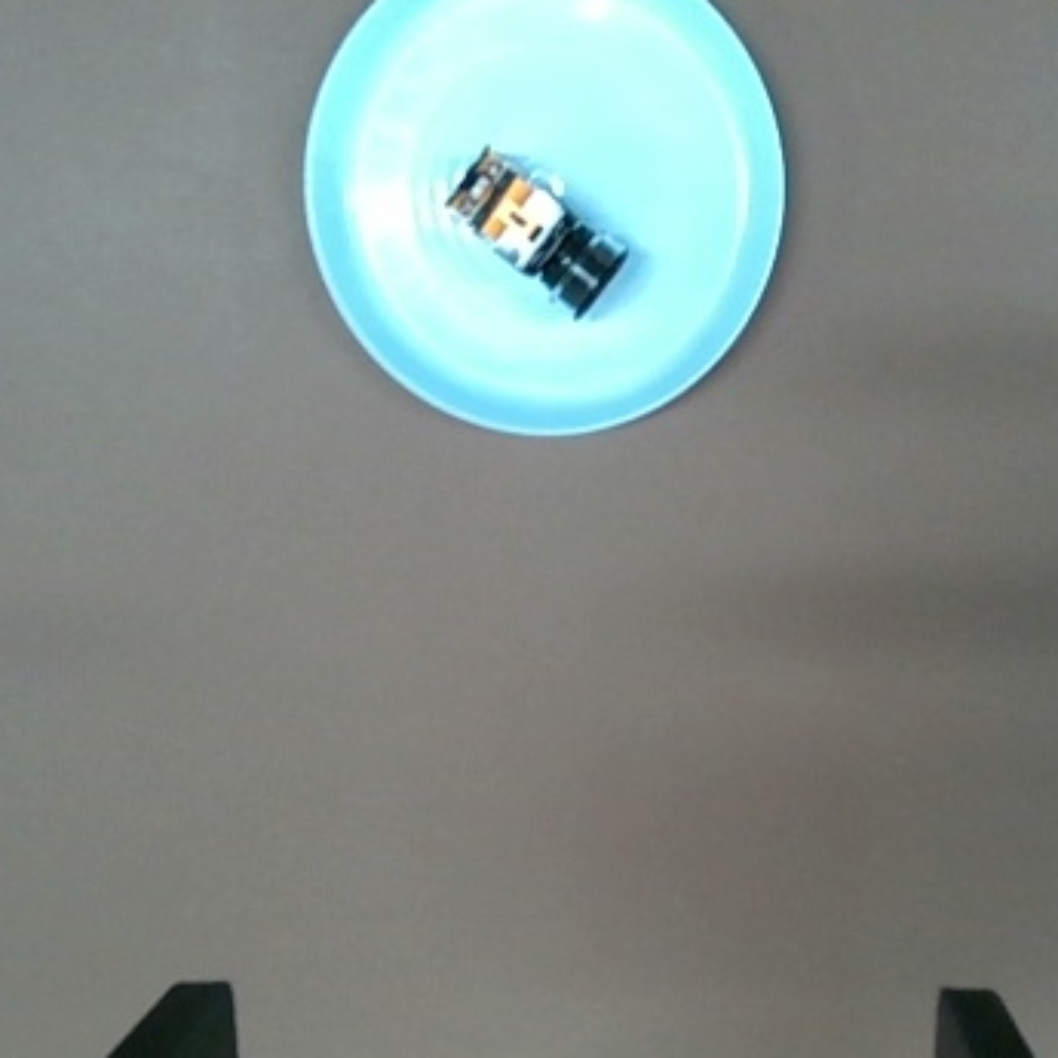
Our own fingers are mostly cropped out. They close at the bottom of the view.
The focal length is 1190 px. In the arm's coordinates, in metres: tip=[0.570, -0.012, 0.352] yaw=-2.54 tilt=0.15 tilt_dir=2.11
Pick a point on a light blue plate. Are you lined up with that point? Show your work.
Light blue plate: pixel (559, 47)
Spot straight below the gripper: (643, 552)
Offset right in the picture ≈ -0.028 m
Offset up in the picture ≈ 0.200 m
Picture right, in the arm's axes = (cos(yaw), sin(yaw)) = (cos(-2.54), sin(-2.54)) = (-0.824, -0.566)
Picture up, in the arm's axes = (-sin(yaw), cos(yaw)) = (0.566, -0.824)
Move = offset right * picture right + offset up * picture up = -0.028 * (-0.824, -0.566) + 0.200 * (0.566, -0.824) = (0.136, -0.149) m
Goal = tip + move = (0.570, -0.012) + (0.136, -0.149) = (0.706, -0.161) m
Distance to move = sqrt(0.136^2 + (-0.149)^2) = 0.202 m
Lined up (within 0.02 m)? 0.202 >= 0.02, so no
